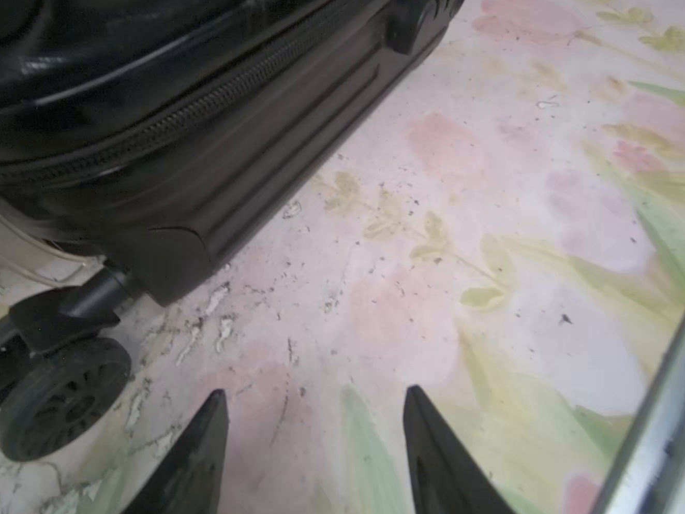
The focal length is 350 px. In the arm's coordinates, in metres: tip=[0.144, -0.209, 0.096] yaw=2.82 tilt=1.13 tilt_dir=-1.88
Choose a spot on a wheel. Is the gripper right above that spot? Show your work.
Wheel: at (72, 383)
Spot straight below the gripper: (322, 447)
Offset right in the image ≈ -0.104 m
Offset up in the image ≈ 0.018 m
Image right, in the arm's axes = (cos(yaw), sin(yaw)) = (cos(2.82), sin(2.82)) = (-0.949, 0.316)
Image up, in the arm's axes = (-sin(yaw), cos(yaw)) = (-0.316, -0.949)
Move = offset right · image right + offset up · image up = -0.104 · (-0.949, 0.316) + 0.018 · (-0.316, -0.949) = (0.093, -0.050) m
Target = tip + move = (0.144, -0.209) + (0.093, -0.050) = (0.237, -0.259) m
Length of the move = √(0.093² + (-0.050)²) = 0.106 m
Lined up (within 0.02 m)? 0.106 ≥ 0.02, so no
